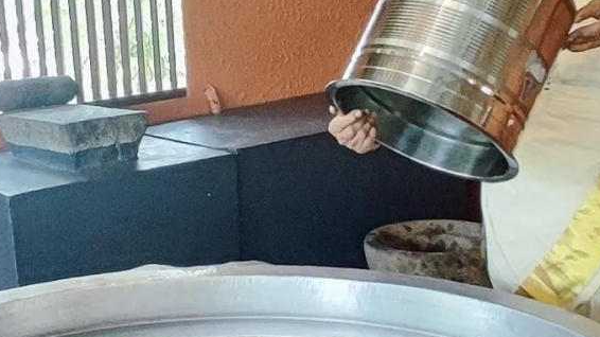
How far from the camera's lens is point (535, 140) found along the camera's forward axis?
1.72 m

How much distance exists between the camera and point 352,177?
105 inches

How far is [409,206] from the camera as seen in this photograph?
2.85 m

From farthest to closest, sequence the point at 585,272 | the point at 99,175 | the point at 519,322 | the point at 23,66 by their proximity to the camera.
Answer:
the point at 23,66, the point at 99,175, the point at 585,272, the point at 519,322

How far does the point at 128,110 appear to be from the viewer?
2272 millimetres

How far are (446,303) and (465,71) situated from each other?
0.90 ft

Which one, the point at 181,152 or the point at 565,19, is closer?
the point at 565,19

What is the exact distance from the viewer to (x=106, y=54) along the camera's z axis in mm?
2687

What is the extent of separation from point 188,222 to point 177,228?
1.2 inches

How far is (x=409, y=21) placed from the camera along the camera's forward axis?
1.21m

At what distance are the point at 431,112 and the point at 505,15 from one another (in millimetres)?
278

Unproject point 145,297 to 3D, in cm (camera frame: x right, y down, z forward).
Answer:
(-19, 16, 131)

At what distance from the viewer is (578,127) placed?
1.68m

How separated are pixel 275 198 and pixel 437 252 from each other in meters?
0.40

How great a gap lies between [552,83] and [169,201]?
0.89 meters

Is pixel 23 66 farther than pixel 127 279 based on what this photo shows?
Yes

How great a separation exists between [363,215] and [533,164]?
39.8 inches

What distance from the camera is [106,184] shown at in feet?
6.97

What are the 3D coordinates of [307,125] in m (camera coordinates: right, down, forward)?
(0.02, -0.11, 2.66)

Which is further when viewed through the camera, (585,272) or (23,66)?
(23,66)

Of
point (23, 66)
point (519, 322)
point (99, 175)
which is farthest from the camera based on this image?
point (23, 66)

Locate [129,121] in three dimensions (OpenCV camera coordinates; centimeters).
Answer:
(-36, -10, 224)

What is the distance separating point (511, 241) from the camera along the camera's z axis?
69.6 inches
